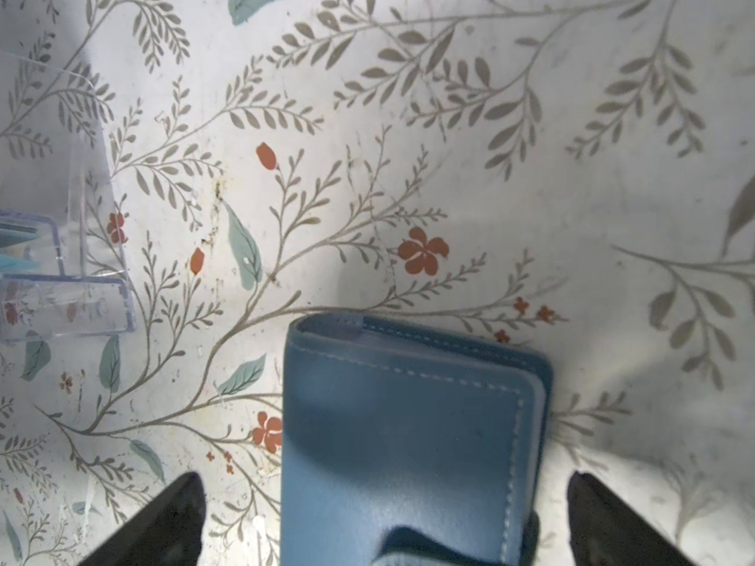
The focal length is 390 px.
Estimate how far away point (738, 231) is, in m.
0.089
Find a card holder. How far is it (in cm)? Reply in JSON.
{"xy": [414, 408], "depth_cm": 9.0}
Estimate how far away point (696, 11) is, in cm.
8.7
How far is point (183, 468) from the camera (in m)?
0.170
